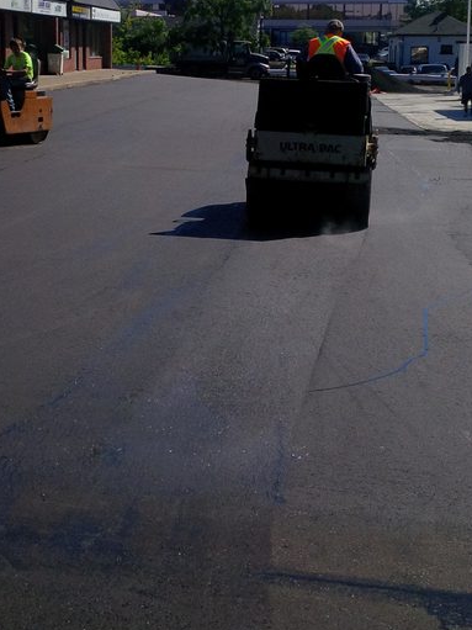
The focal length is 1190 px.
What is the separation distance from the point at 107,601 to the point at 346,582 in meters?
0.92

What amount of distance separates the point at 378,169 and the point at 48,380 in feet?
46.2

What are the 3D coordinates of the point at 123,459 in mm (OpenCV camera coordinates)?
(-542, 690, 5792)

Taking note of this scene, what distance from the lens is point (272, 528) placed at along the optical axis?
5.08 metres

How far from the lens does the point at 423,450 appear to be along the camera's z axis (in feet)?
20.0

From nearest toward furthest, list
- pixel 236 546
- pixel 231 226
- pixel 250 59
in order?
pixel 236 546 → pixel 231 226 → pixel 250 59

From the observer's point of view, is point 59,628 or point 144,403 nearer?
point 59,628

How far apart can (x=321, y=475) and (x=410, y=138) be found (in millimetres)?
23066

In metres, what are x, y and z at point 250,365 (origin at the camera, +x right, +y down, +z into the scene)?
(0.09, 0.31, 7.55)

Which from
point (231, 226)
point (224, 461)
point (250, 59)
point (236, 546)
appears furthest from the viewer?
point (250, 59)

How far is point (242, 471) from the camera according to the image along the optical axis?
225 inches

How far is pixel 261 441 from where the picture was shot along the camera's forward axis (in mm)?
6131

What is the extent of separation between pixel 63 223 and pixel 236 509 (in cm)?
800

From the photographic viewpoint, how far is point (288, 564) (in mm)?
4750

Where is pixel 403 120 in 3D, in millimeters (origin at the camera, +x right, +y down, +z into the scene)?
(4920, -5715, 34779)

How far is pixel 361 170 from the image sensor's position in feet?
43.1

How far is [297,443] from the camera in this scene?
6132 millimetres

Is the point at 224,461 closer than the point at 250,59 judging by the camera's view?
Yes

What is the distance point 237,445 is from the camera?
239 inches

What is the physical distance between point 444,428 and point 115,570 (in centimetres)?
246

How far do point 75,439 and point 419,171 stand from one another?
49.9ft

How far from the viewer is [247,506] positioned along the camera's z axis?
5.31m

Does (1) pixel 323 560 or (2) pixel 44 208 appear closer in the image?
(1) pixel 323 560
